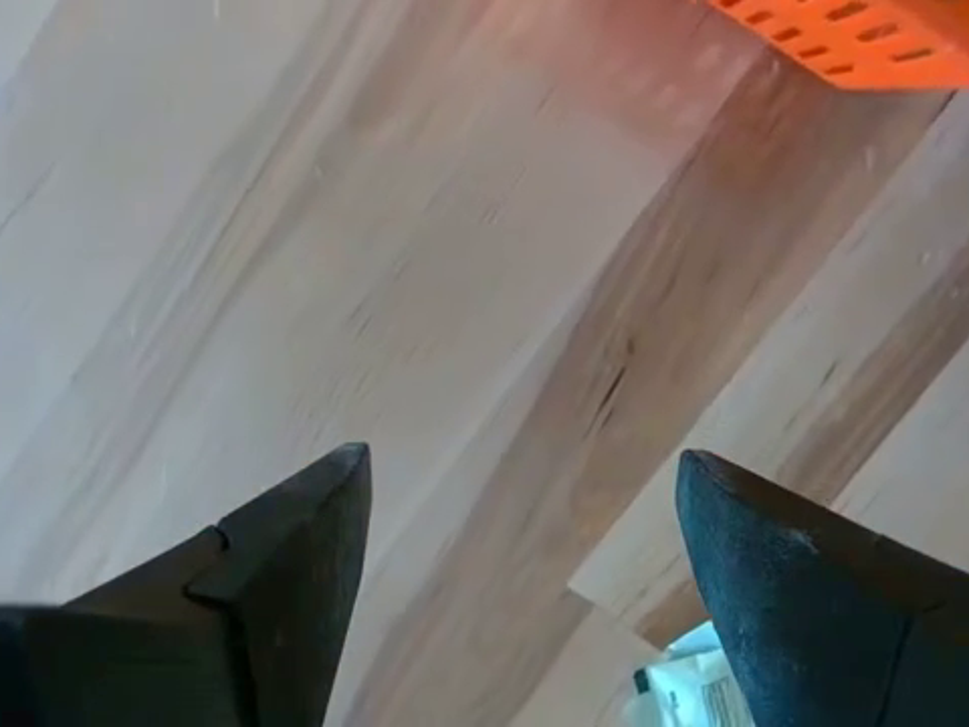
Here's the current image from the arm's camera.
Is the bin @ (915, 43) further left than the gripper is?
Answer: No.
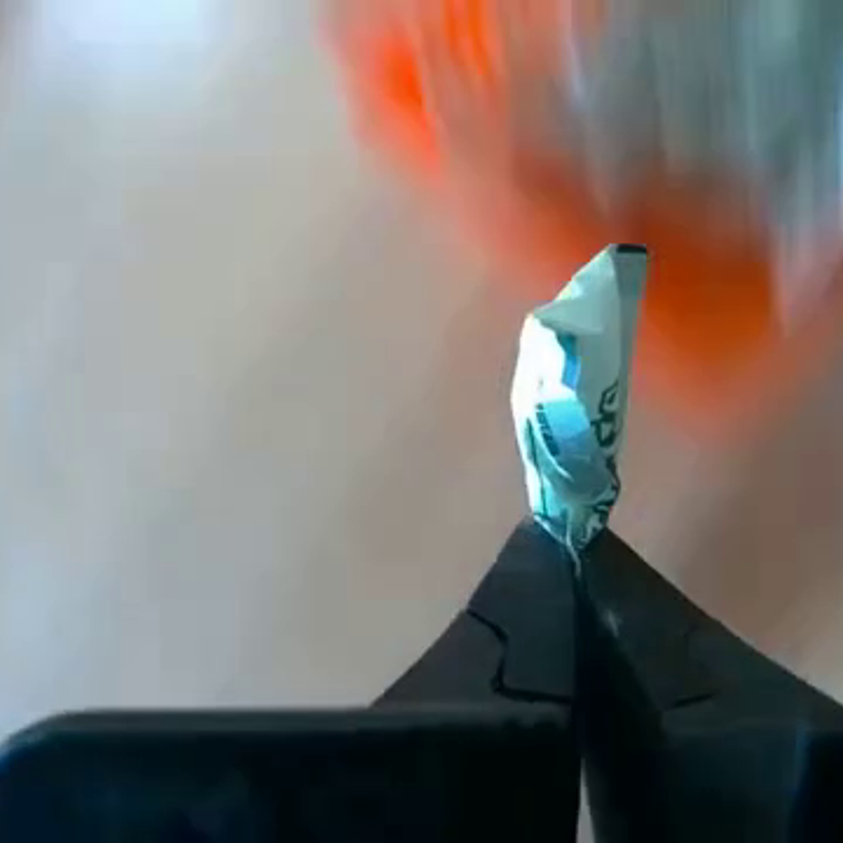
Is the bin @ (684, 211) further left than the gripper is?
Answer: No.
